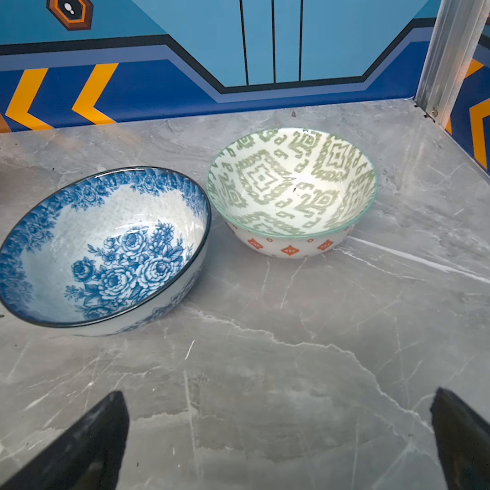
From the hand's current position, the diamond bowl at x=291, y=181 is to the right.
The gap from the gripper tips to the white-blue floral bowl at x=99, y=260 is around 18 cm.
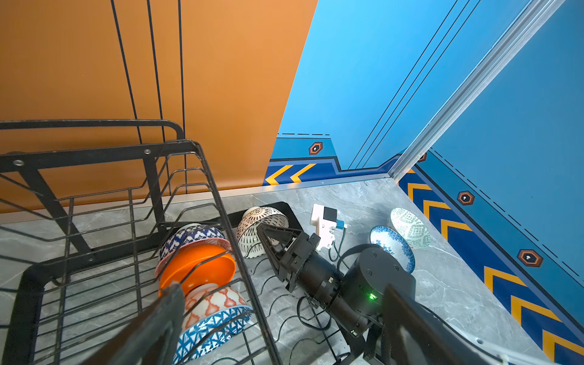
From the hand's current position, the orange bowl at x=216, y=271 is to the left.
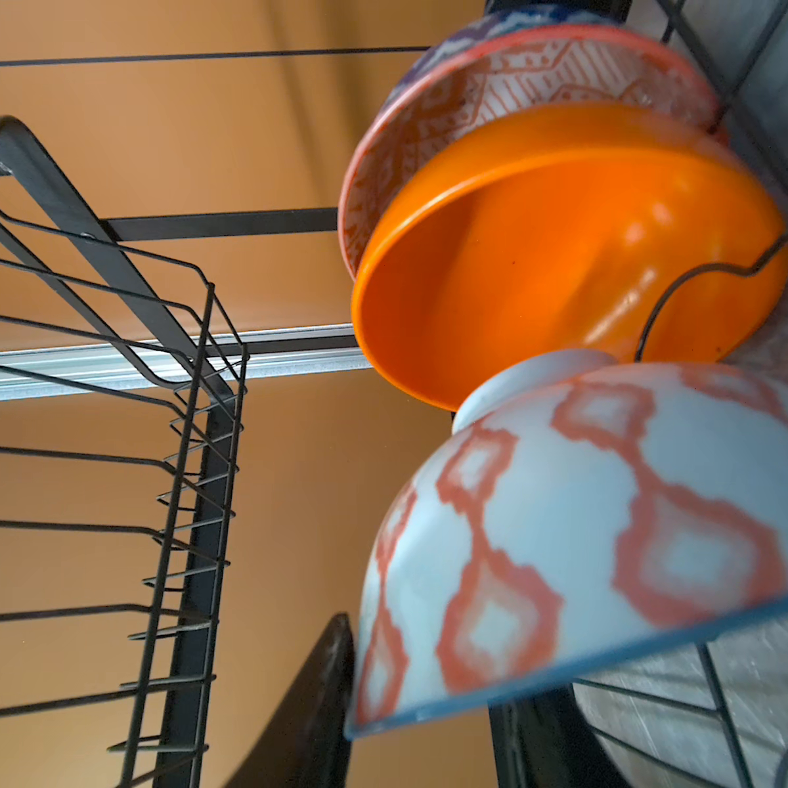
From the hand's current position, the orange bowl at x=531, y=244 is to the right.
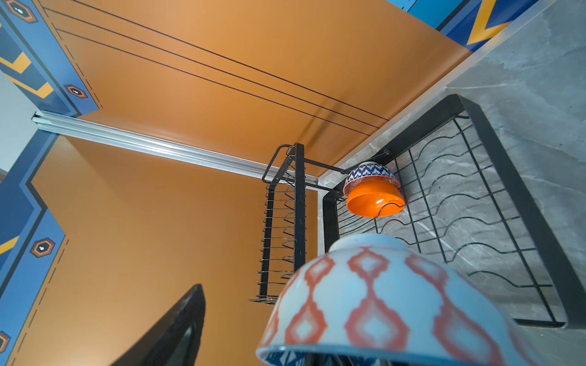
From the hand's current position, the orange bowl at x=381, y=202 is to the right.
